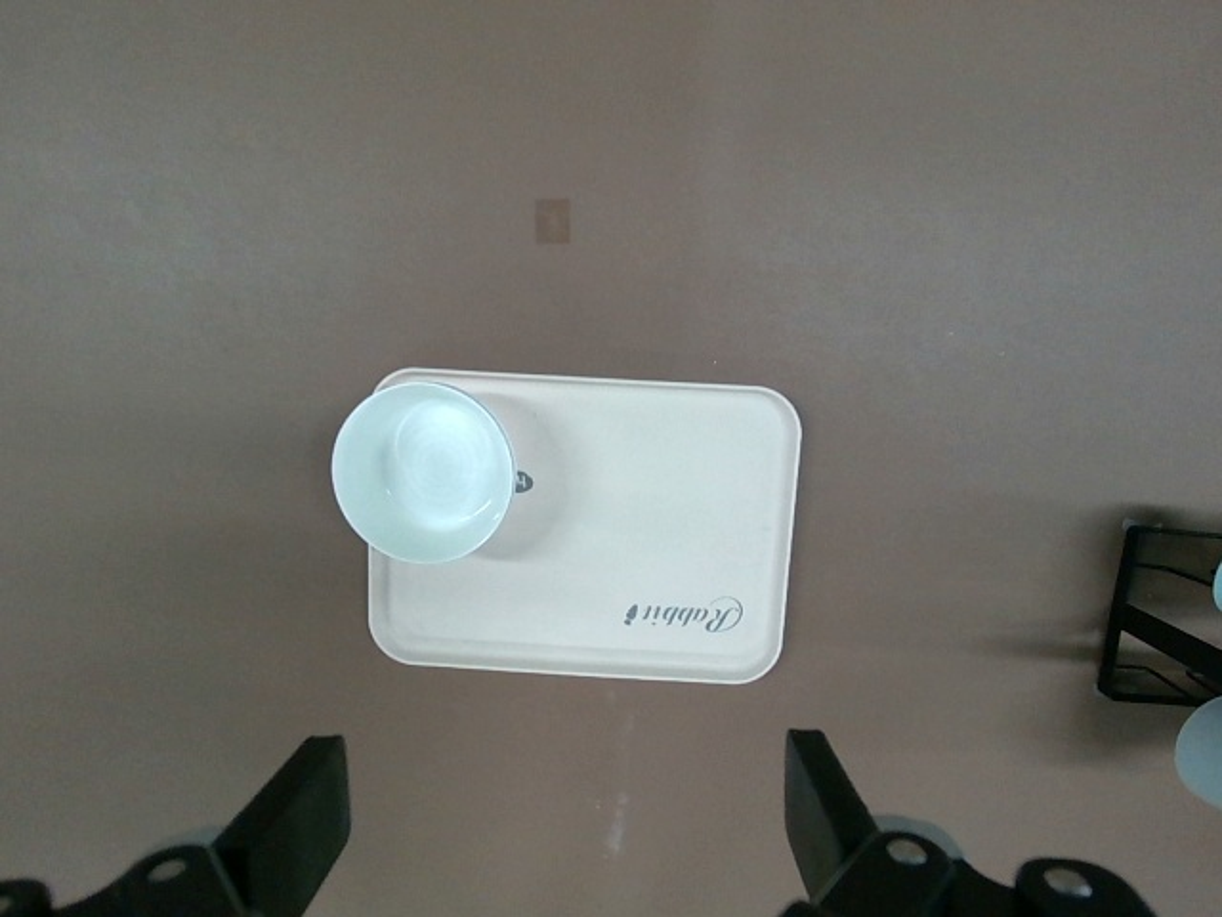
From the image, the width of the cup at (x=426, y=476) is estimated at 11.9 centimeters.
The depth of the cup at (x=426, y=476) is 52.4 centimeters.
